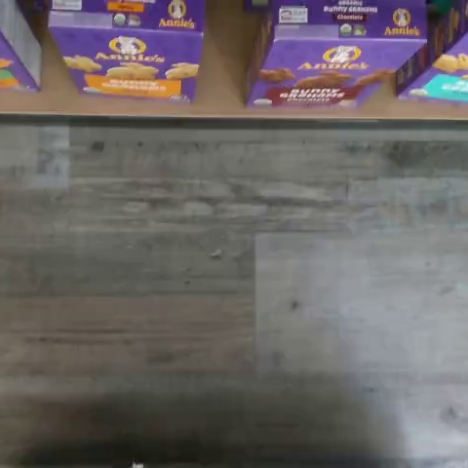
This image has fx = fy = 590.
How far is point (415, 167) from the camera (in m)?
0.788
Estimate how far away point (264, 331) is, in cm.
76.8
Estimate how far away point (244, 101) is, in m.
0.717
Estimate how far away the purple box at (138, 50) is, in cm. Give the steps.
Physical span ≈ 13.6 cm
Opposite edges: (60, 50), (202, 50)
Span in pixels = 202 - 60 = 142 px
Depth = focal length × physical span / span in pixels = 590 × 13.6 / 142 = 56.5 cm
